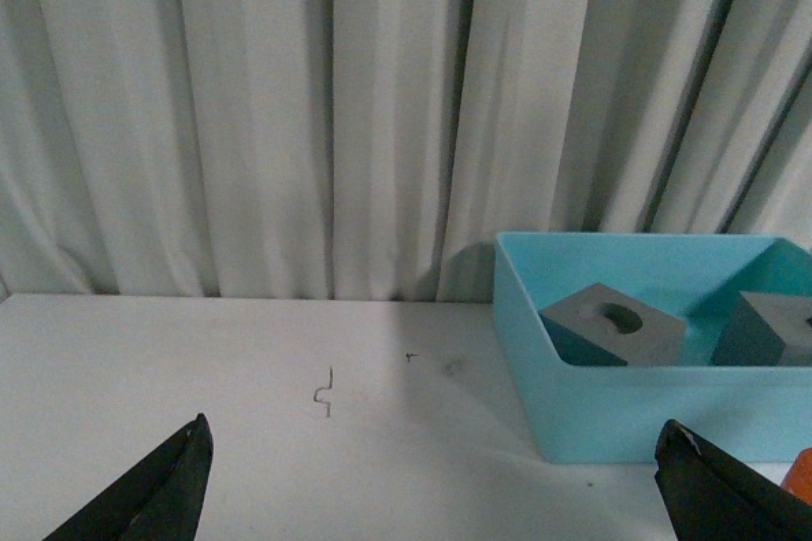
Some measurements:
With the gripper as reference, the blue box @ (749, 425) sits to the right.
The depth of the blue box is 410mm.
